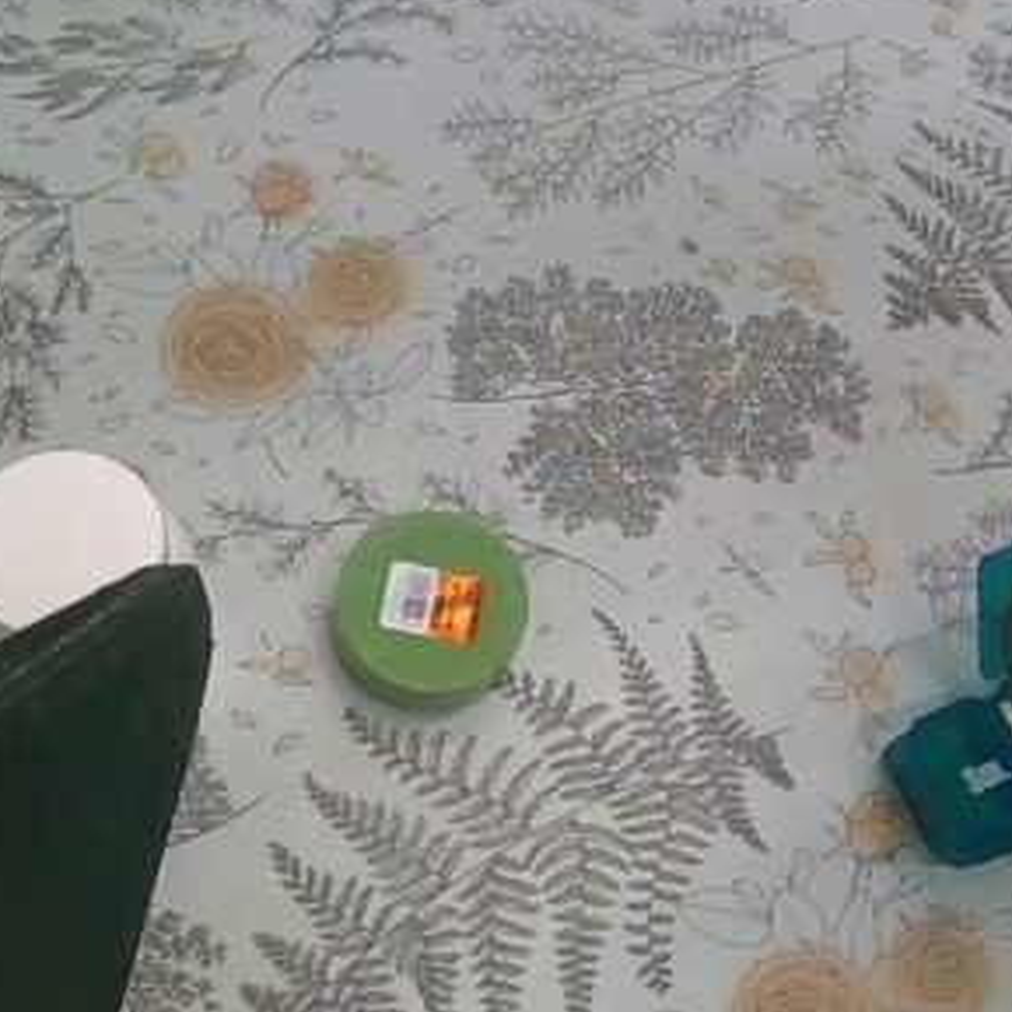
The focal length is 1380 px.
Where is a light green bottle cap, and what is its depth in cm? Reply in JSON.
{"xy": [432, 593], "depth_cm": 34.9}
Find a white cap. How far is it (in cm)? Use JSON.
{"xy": [61, 523], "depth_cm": 26.5}
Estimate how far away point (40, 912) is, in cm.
11.0
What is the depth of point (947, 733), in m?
0.359
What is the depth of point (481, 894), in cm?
33.6
